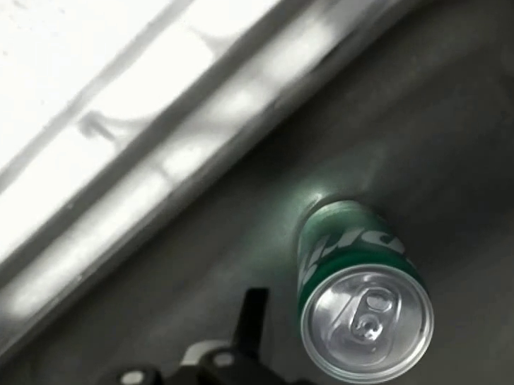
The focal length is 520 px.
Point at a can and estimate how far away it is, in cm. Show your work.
Pixel: (366, 311)
Edges: (298, 299), (422, 283)
Apparent span = sqrt((422 - 298)^2 + (299 - 283)^2) = 125 px
Physical span ≈ 5.0 cm
Depth = focal length * physical span / apparent span = 520 * 5.0 / 125 = 20.8 cm
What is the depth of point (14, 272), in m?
0.174
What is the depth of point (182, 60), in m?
0.151
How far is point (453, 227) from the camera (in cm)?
30.2
